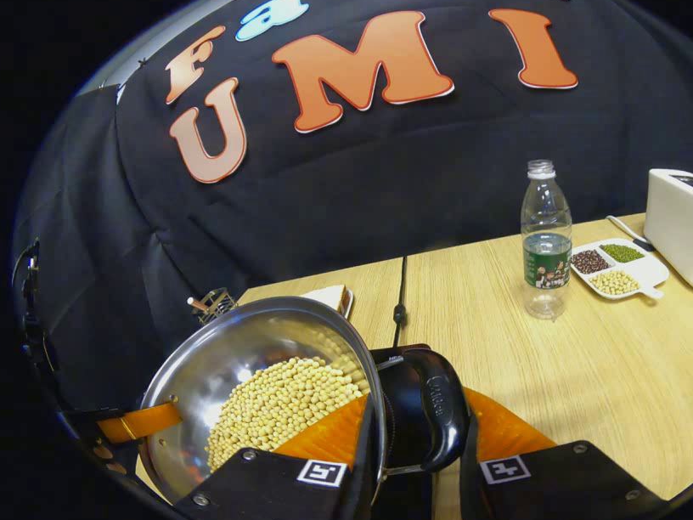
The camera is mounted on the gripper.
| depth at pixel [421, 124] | 0.52 metres |
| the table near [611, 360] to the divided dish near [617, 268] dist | 0.19 metres |
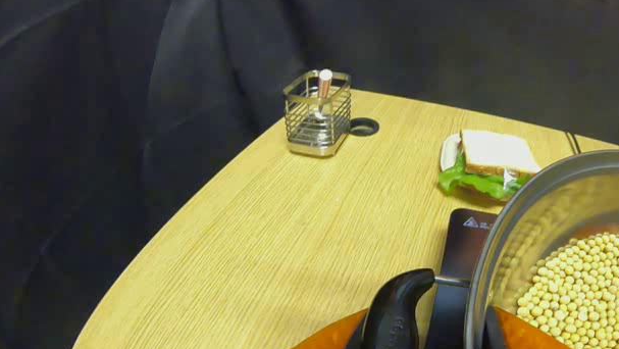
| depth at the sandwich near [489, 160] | 0.35 metres |
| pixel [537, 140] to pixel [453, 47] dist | 0.26 metres |
